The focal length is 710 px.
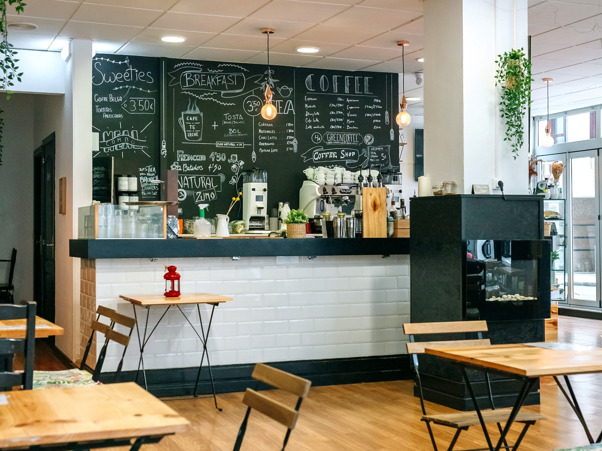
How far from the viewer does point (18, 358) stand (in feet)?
20.7

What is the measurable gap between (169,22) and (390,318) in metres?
3.31

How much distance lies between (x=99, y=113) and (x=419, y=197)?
12.2ft

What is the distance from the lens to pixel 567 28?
6618 millimetres

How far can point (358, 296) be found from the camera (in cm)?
619

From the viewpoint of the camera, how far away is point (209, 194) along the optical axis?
7.86m

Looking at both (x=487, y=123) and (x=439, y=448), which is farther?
(x=487, y=123)

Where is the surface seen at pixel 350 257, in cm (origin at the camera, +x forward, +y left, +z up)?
(618, -43, -28)

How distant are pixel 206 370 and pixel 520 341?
7.95 feet

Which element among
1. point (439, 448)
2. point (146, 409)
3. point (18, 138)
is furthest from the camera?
point (18, 138)

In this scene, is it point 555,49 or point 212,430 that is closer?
point 212,430

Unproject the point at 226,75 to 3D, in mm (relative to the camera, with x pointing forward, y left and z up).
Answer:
(7968, 843, 1686)

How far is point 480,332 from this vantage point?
157 inches

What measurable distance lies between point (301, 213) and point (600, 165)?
251 inches

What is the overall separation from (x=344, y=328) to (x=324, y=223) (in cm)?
95

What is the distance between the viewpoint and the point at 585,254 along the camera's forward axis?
1098 centimetres

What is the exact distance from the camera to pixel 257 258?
590 cm

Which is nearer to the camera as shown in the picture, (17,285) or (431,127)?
(431,127)

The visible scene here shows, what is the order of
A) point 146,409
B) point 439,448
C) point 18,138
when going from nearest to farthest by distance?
point 146,409 → point 439,448 → point 18,138

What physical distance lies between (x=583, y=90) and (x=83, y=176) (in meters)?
6.73

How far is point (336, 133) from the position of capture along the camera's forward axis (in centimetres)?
846

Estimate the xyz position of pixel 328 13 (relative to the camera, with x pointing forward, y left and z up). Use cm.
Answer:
(610, -24, 183)

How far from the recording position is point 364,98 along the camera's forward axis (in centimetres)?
861
